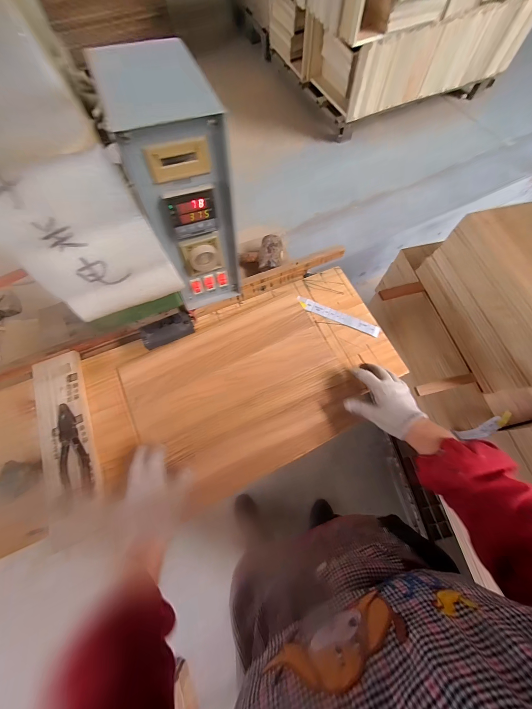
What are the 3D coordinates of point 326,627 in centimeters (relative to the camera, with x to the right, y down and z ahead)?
(5.6, 25.3, 23.8)

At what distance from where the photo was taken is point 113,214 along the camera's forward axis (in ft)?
0.730

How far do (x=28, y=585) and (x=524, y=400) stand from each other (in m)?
1.968

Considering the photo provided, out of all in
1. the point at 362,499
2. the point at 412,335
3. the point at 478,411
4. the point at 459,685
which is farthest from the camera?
the point at 362,499

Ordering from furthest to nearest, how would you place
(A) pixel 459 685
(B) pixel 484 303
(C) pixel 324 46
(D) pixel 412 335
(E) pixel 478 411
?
(C) pixel 324 46, (D) pixel 412 335, (E) pixel 478 411, (B) pixel 484 303, (A) pixel 459 685

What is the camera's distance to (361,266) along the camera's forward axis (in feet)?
4.723

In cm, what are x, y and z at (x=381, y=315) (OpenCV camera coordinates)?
(47.1, -15.9, 104.9)

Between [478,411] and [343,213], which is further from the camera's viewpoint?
[343,213]

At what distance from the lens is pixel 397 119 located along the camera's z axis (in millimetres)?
1529

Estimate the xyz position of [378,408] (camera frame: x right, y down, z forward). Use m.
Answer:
(0.190, 0.092, 0.435)

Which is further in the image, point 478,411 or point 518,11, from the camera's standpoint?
point 518,11

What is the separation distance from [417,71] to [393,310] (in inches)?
53.46

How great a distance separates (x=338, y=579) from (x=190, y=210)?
0.450m

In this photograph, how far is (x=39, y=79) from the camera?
0.487ft

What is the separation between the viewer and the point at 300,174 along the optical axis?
1.556 metres

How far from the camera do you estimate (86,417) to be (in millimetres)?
511

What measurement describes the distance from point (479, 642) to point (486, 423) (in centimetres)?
67.1

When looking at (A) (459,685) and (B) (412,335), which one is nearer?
(A) (459,685)

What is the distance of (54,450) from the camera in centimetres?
48.3

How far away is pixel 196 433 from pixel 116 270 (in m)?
0.332

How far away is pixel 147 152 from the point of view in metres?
0.202

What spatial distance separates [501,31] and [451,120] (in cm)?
34.8

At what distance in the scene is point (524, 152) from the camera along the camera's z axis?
1342mm
